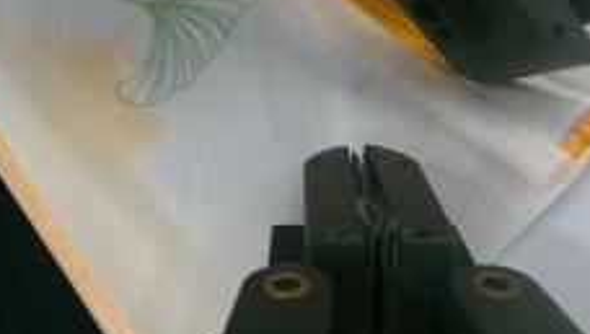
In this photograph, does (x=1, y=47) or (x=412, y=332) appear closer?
(x=412, y=332)

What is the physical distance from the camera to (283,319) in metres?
0.060

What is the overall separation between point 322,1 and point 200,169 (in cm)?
4.9

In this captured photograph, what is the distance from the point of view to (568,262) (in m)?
0.100

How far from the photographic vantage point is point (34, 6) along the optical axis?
165 millimetres

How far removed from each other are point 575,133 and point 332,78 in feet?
0.169

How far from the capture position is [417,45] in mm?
122

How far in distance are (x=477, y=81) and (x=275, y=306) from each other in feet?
0.216

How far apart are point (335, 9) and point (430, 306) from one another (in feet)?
0.271

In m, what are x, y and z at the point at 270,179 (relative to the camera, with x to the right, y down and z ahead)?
(-0.005, 0.003, 0.123)

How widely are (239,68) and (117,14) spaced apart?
4.3 cm

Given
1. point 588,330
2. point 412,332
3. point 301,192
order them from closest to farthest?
1. point 412,332
2. point 588,330
3. point 301,192

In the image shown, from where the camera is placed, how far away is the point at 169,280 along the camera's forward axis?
124 mm

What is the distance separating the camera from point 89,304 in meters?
0.130

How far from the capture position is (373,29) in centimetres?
12.7

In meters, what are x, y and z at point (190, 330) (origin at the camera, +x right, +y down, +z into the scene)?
(-0.021, 0.034, 0.117)

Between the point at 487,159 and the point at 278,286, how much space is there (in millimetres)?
58

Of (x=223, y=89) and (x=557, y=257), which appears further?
(x=223, y=89)

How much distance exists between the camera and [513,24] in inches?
3.61

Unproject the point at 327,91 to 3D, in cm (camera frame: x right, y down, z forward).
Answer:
(0.7, -1.7, 12.6)

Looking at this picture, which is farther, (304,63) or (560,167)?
(304,63)

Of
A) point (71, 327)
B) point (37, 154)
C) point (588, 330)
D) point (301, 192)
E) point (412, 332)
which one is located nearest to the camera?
point (412, 332)

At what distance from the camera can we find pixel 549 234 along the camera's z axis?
0.336 feet
